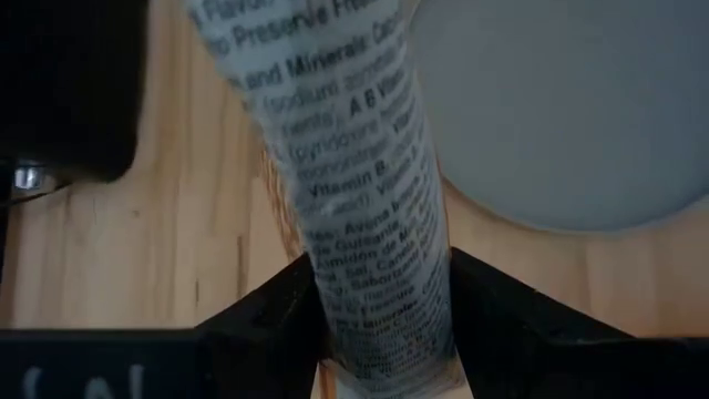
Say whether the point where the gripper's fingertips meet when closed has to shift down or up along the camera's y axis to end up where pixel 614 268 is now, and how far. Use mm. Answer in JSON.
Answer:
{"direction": "down", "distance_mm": 31}

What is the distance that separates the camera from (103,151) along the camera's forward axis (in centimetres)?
30.8

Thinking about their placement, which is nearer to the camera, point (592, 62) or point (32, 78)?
point (32, 78)

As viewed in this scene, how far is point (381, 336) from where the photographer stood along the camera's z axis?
0.081 metres

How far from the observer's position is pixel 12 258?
0.339m

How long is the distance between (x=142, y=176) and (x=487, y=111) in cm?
31.5

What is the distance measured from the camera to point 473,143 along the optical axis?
289 mm

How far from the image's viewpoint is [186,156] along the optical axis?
0.330m

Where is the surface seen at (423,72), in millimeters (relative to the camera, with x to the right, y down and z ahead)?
(56, -110, 302)

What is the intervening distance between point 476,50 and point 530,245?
0.166 metres

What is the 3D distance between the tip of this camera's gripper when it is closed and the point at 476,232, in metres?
0.198

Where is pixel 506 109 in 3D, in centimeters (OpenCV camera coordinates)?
(12.2, -7.7, 29.0)

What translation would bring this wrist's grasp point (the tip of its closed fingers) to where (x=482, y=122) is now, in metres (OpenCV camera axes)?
(0.092, -0.085, 0.181)

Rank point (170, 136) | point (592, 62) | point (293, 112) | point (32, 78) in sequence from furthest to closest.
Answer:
point (170, 136) → point (592, 62) → point (32, 78) → point (293, 112)

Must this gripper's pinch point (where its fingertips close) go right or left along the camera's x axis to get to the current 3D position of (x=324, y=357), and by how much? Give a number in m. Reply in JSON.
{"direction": "left", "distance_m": 0.019}

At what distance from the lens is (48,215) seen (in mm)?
341

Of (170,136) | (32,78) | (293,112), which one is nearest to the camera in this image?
(293,112)

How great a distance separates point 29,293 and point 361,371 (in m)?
0.395

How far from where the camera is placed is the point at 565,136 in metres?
0.281

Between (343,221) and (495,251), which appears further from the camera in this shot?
(495,251)

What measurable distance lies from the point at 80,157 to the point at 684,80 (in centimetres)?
48.3

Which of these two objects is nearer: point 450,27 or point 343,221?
point 343,221

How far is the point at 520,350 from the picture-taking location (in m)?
0.065

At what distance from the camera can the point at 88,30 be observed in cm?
29.3

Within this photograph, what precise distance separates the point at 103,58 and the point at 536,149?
1.219ft

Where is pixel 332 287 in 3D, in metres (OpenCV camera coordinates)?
(-0.005, 0.018, 0.076)

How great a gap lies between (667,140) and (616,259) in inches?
3.89
